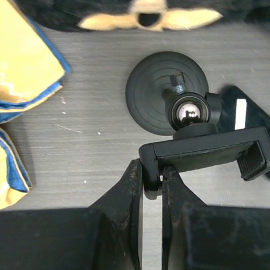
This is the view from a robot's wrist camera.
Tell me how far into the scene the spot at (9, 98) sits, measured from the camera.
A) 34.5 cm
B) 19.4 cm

A

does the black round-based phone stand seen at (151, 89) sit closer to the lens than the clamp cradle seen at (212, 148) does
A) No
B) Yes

A

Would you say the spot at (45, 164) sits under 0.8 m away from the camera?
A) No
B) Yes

B

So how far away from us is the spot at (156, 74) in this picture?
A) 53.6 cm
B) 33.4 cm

B

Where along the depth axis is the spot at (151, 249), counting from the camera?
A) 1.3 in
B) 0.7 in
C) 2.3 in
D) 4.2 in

D

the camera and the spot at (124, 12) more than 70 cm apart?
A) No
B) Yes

A

